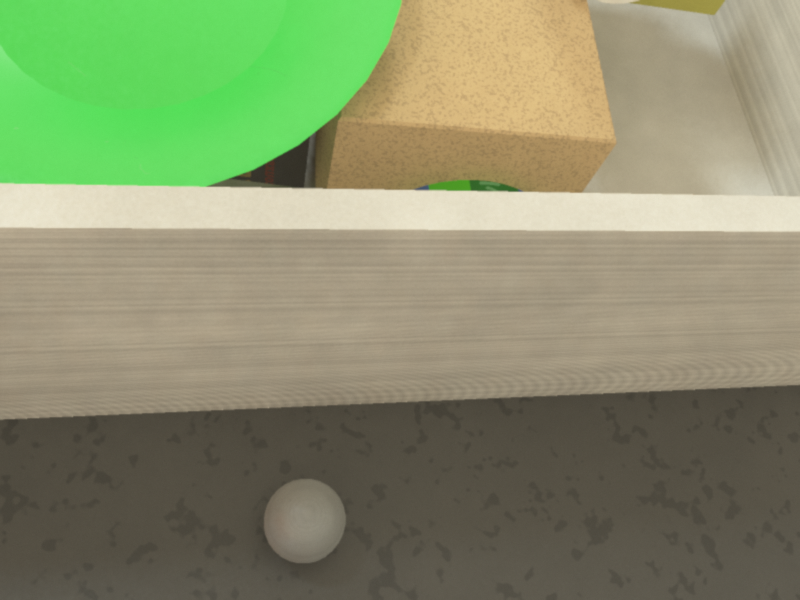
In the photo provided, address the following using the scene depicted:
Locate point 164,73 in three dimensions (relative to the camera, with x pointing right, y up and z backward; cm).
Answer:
(-6.7, 6.4, -21.2)

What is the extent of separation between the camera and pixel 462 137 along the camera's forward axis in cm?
21.7

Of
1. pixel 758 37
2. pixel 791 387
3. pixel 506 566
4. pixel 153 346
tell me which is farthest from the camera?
pixel 758 37

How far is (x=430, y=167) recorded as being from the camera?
0.23 m

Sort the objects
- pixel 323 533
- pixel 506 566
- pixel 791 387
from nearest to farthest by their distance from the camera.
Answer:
pixel 323 533 → pixel 506 566 → pixel 791 387

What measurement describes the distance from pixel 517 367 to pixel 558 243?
84 millimetres

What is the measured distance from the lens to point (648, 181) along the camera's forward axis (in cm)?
33.0

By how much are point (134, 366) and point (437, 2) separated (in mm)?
143

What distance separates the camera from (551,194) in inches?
6.62

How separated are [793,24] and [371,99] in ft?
0.73

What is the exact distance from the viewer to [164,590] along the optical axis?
228 mm

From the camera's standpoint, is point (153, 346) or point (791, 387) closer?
point (153, 346)

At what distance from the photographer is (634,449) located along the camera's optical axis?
27.6 centimetres

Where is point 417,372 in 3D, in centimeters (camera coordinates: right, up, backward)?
(0.6, -2.3, -24.0)

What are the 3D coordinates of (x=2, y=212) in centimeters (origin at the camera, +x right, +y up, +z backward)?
(-7.6, 1.7, -14.2)

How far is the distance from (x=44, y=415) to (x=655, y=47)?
1.039ft

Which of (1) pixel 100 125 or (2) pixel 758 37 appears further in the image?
(2) pixel 758 37

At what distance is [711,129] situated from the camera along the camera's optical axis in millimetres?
350

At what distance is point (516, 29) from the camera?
23.5 cm

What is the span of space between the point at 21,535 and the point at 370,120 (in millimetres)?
163

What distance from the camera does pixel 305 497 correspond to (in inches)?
8.79

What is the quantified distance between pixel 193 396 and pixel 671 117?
0.823 ft
